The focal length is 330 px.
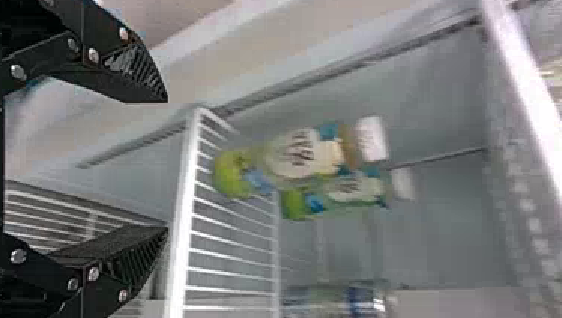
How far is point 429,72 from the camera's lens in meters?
0.33

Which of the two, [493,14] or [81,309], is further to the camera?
[493,14]

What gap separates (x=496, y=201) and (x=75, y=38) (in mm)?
533

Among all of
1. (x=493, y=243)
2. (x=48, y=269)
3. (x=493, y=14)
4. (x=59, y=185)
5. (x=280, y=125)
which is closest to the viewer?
(x=48, y=269)

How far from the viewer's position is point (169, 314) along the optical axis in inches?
10.54

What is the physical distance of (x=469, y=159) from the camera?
1.651 feet

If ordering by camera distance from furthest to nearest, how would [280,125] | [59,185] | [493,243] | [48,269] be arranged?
[59,185] → [493,243] → [280,125] → [48,269]

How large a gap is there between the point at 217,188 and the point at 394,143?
0.859 feet

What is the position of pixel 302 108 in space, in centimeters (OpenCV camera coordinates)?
(2.5, -5.9, 38.2)

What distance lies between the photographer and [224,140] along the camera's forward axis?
1.270ft

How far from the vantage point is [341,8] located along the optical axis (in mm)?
261

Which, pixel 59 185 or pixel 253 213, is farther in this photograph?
pixel 59 185

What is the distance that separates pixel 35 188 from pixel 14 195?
1.31 inches

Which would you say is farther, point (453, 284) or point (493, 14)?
point (453, 284)

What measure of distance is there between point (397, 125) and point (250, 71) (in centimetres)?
21.0

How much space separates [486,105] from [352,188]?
0.18 metres

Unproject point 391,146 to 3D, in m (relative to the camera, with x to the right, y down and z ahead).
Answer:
(0.159, -0.018, 0.474)

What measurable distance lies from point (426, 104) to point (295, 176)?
0.611ft

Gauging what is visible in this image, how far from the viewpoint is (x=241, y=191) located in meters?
0.34

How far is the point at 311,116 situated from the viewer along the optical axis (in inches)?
15.57

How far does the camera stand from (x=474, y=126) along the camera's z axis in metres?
0.43

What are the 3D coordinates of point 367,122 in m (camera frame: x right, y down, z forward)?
(0.077, -0.033, 0.292)

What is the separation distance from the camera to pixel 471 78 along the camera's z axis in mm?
337
